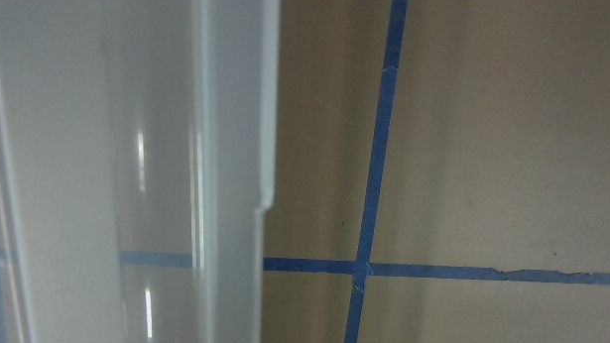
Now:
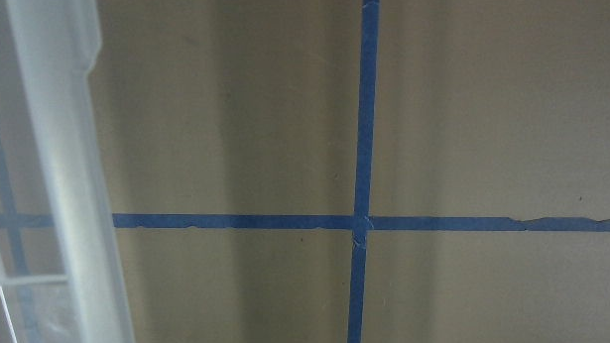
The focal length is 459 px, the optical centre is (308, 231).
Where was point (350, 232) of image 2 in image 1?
[351, 277]
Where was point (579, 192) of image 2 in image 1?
[554, 249]
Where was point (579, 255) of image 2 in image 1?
[550, 303]
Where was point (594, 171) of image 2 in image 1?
[568, 230]
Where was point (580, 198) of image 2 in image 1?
[554, 254]
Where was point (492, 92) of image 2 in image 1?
[489, 157]
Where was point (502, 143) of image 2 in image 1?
[493, 202]
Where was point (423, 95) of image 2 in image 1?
[428, 155]
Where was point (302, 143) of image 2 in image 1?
[313, 191]
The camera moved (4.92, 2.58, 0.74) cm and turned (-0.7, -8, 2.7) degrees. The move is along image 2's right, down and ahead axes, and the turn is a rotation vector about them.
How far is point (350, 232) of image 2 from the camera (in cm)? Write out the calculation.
In image 1: (351, 277)
Lens distortion: small
Without the rotation = (351, 277) rotated by (0.7, 8, -2.7) degrees = (419, 269)
Shift in x = 419 − 350 = 69 px
Pixels from centre = 419 − 308 = 111 px
Depth = (focal length × move right − pixels from centre × move ahead) / shift = (459 × 4.92 − 111 × 0.74) / 69 = (2258.28 − 82.14) / 69 = 2176.14 / 69 = 31.5 cm
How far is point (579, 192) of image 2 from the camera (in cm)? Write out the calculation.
In image 1: (554, 249)
Lens distortion: small
Without the rotation = (554, 249) rotated by (0.7, 8, -2.7) degrees = (644, 231)
Shift in x = 644 − 579 = 65 px
Pixels from centre = 644 − 308 = 336 px
Depth = (focal length × move right − pixels from centre × move ahead) / shift = (459 × 4.92 − 336 × 0.74) / 65 = (2258.28 − 248.64) / 65 = 2009.64 / 65 = 30.9 cm
